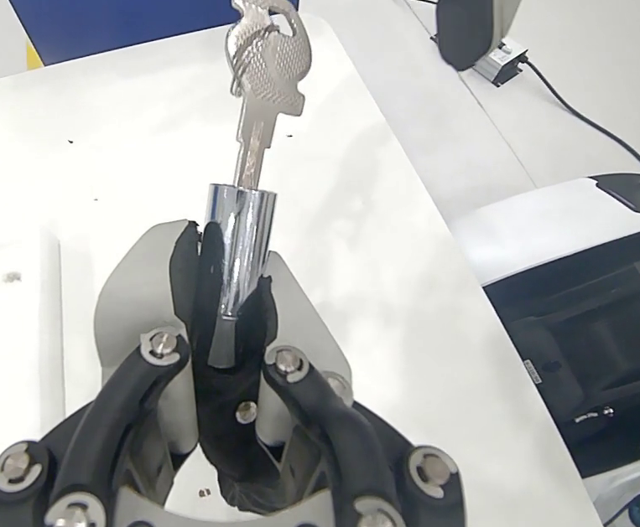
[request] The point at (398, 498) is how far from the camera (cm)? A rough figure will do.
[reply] About 7 cm from the camera.
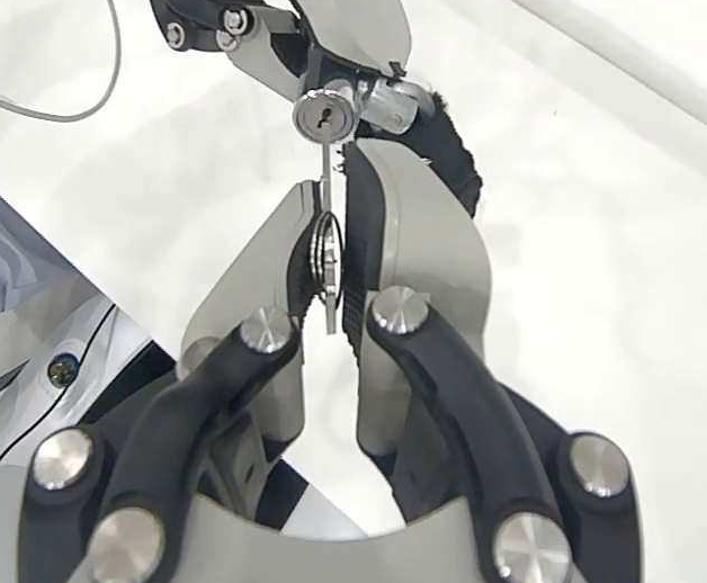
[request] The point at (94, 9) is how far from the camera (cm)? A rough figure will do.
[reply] About 46 cm from the camera.
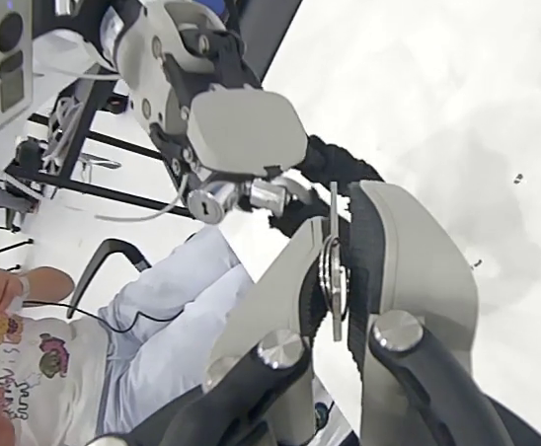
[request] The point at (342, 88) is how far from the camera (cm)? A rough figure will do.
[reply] About 58 cm from the camera.
